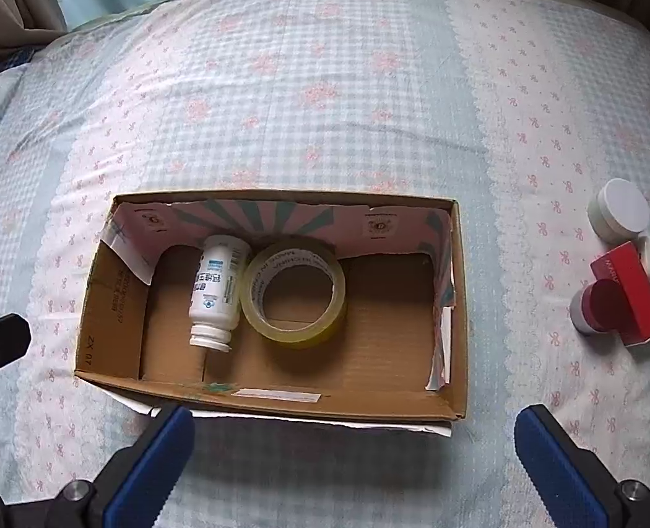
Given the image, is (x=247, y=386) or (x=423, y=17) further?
(x=423, y=17)

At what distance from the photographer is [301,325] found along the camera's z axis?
14.25 inches

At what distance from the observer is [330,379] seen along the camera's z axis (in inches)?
13.38

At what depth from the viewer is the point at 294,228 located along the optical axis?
344 millimetres

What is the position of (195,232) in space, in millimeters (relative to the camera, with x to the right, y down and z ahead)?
(-131, -34, 369)

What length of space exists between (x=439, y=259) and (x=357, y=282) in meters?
0.085

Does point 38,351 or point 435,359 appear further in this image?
point 38,351

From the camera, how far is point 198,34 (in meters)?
0.554

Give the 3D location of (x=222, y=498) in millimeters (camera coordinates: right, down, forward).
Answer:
(-104, 223, 307)

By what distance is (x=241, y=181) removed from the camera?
1.415ft

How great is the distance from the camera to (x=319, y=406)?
0.822ft

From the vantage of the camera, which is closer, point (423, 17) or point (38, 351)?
point (38, 351)

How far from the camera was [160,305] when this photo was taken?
0.383 m

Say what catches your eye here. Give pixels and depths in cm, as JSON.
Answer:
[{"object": "white pill bottle", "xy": [218, 289], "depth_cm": 33.6}, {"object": "yellow tape roll", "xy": [294, 293], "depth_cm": 37.5}, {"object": "open cardboard box", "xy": [265, 404], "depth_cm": 24.7}, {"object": "red box", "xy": [629, 293], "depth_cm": 29.6}]

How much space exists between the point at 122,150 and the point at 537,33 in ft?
2.207

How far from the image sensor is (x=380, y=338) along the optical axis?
34.8cm

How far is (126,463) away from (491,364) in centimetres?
33.2

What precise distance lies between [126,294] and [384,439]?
28.7cm
